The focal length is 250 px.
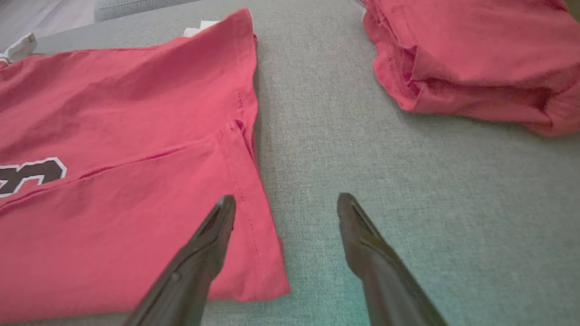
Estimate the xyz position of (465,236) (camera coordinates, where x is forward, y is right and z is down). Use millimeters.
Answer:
(129, 92, 38)

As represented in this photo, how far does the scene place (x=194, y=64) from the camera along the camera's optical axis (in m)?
0.200

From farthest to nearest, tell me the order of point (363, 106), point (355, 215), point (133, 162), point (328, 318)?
1. point (363, 106)
2. point (133, 162)
3. point (328, 318)
4. point (355, 215)

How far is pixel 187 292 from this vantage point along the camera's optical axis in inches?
2.49

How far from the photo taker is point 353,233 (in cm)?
8.4

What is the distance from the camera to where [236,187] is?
13.9 cm

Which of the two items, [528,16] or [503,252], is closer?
[503,252]

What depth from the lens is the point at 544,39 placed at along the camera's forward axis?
169 mm

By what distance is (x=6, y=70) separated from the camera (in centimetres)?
21.3

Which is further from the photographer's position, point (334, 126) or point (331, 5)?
point (331, 5)

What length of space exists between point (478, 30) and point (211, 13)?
0.838 ft

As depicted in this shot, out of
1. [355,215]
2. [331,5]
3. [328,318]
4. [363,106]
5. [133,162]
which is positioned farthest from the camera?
[331,5]

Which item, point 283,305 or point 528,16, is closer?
point 283,305

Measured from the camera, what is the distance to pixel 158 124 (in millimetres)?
179

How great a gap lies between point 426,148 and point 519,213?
59mm

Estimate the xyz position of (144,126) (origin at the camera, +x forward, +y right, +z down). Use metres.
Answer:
(0.179, -0.104, -0.026)

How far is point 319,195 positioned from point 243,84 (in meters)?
0.097

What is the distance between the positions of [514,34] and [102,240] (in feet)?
0.936

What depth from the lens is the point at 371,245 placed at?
7.8 centimetres

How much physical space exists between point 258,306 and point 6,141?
8.83 inches

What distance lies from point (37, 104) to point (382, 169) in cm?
27.3

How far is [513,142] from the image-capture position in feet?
0.518

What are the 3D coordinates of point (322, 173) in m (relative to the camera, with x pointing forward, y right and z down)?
(0.153, 0.020, 0.007)
